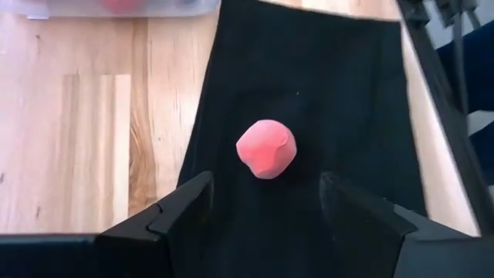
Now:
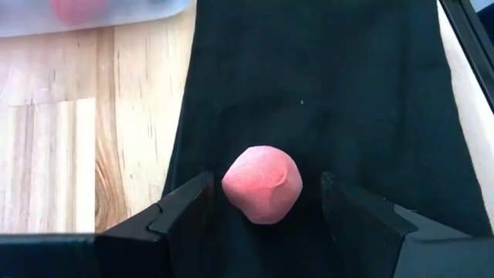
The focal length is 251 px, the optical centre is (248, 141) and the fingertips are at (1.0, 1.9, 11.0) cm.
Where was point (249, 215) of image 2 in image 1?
[255, 170]
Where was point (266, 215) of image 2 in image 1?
[269, 168]
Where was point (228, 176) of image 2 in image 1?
[241, 140]
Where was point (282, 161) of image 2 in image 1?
[283, 131]
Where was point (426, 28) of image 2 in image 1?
[391, 47]
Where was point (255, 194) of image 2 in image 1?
[262, 155]
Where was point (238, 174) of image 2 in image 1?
[249, 139]
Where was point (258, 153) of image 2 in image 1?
[265, 124]
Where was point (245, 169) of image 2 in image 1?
[256, 136]
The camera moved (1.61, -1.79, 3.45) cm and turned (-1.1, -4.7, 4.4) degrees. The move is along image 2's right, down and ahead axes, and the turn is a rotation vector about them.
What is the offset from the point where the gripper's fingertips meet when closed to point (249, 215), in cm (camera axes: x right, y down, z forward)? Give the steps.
In image 1: (255, 170)
Lens distortion: small
Without the rotation = (255, 170) rotated by (1.1, 4.7, -4.4) degrees = (278, 164)
Disparity in y = 164 - 215 = -51 px
Pixels from centre = 164 - 141 = 23 px
Depth = (focal length * move down - pixels from centre * move ahead) / disparity = (251 * (-1.79) - 23 * 3.45) / (-51) = (-449.29 - 79.35) / (-51) = -528.64 / (-51) = 10.4 cm
Right of the camera = (x - centre x) * depth / focal length = (249 - 248) * 10.4 / 251 = 0.0 cm
Down from the camera = (y - centre y) * depth / focal length = (215 - 141) * 10.4 / 251 = 3.1 cm
Offset = (right, down, depth) - fingertips = (0.0, 3.1, 10.4) - (1.0, 1.9, 11.0) = (-1.0, 1.2, -0.6) cm
If I closed now, would that point be between the fingertips? yes
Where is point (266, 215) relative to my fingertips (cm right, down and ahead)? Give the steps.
In image 1: (269, 168)
Lens distortion: small
Without the rotation = (269, 168) rotated by (1.1, 4.7, -4.4) degrees = (292, 161)
Disparity in y = 161 - 215 = -54 px
Pixels from centre = 161 - 141 = 20 px
Depth = (focal length * move down - pixels from centre * move ahead) / disparity = (251 * (-1.79) - 20 * 3.45) / (-54) = (-449.29 - 69) / (-54) = -518.29 / (-54) = 9.6 cm
Right of the camera = (x - centre x) * depth / focal length = (266 - 248) * 9.6 / 251 = 0.7 cm
Down from the camera = (y - centre y) * depth / focal length = (215 - 141) * 9.6 / 251 = 2.8 cm
Offset = (right, down, depth) - fingertips = (0.7, 2.8, 9.6) - (1.0, 1.9, 11.0) = (-0.3, 0.9, -1.4) cm
If I closed now, would that point be between the fingertips? yes
